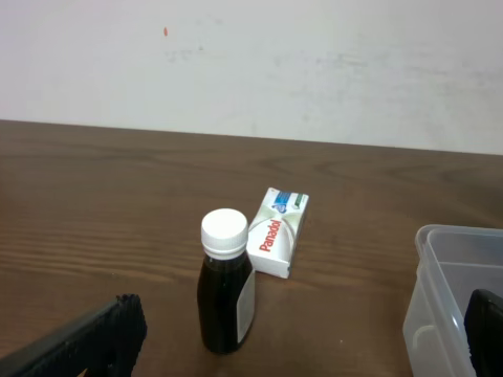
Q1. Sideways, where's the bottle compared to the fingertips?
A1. Left 46 mm

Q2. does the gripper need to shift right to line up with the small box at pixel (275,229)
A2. No

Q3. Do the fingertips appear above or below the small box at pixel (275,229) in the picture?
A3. Below

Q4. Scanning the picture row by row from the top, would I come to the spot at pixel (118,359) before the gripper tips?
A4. No

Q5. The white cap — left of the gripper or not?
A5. Yes

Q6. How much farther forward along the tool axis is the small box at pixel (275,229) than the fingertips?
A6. 223 mm

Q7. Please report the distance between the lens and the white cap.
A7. 218 mm

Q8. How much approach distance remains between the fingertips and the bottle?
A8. 101 mm

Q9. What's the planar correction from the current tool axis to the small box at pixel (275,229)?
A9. Left 22 mm / down 118 mm

